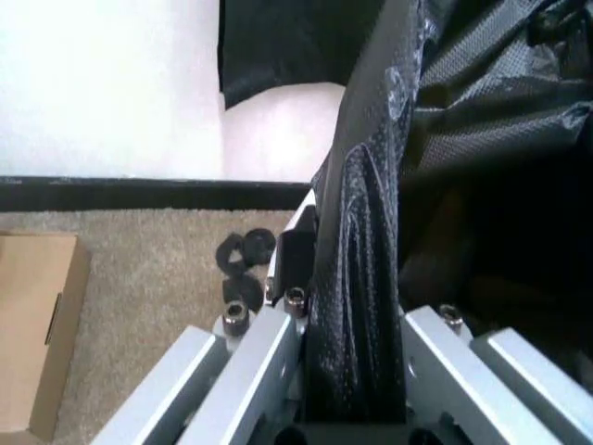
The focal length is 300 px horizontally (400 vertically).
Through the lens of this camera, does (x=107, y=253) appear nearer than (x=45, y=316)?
No

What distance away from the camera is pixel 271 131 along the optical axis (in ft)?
1.590

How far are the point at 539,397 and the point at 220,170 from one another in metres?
0.492

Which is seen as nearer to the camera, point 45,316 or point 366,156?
point 366,156

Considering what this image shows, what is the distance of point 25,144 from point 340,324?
515 millimetres

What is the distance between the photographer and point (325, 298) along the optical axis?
0.284 feet

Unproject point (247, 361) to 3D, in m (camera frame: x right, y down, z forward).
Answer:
(-0.011, 0.024, 0.072)

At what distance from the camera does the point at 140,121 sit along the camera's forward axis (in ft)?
1.394

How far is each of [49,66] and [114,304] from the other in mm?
244

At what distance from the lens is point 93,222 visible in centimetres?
48.3

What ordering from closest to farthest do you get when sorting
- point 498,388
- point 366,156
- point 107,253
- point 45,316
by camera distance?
point 498,388, point 366,156, point 45,316, point 107,253

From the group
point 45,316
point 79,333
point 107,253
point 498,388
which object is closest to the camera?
point 498,388

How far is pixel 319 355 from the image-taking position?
0.086 metres

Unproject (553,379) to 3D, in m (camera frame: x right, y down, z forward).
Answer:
(0.057, 0.025, 0.065)

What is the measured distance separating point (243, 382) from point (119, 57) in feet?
1.335

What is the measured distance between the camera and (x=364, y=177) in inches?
3.36

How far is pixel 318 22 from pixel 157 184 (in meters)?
0.318

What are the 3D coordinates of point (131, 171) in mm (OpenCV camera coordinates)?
(-261, -63, 475)

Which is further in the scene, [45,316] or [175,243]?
[175,243]

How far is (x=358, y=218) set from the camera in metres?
0.086

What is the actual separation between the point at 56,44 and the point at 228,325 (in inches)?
15.92

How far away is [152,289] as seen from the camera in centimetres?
45.6

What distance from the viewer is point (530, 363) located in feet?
0.226
